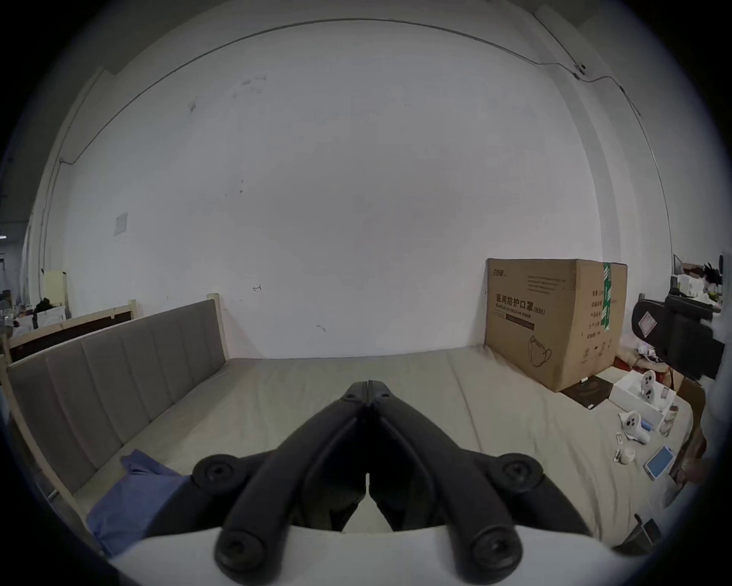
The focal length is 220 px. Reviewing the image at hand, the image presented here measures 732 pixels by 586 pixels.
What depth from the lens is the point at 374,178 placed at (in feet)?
3.297

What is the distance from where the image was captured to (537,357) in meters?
0.690

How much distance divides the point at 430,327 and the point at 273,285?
0.852 metres

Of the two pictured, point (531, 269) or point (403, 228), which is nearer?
point (531, 269)

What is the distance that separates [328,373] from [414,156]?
117.1cm

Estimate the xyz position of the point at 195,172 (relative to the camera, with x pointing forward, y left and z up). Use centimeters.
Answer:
(92.7, 106.4, 75.4)

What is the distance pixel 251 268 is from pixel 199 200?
0.579 m

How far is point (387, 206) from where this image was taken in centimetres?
102.9

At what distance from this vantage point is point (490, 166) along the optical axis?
1002mm

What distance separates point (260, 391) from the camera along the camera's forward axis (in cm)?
75.1

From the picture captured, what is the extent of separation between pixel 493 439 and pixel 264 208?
133.9 centimetres

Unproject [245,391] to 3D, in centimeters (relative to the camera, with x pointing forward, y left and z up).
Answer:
(73.7, 49.2, -39.5)

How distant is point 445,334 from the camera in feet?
3.711

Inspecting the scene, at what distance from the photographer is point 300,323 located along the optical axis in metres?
1.086

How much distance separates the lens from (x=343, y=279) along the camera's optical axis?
1.067 meters

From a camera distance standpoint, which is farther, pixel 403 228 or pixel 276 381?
pixel 403 228

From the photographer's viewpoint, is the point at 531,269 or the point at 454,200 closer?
the point at 531,269

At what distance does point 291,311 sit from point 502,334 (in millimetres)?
1104

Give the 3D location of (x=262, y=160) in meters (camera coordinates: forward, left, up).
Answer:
(0.957, 0.568, 0.735)

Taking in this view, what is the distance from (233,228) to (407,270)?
962 mm

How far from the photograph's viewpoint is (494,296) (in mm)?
1050
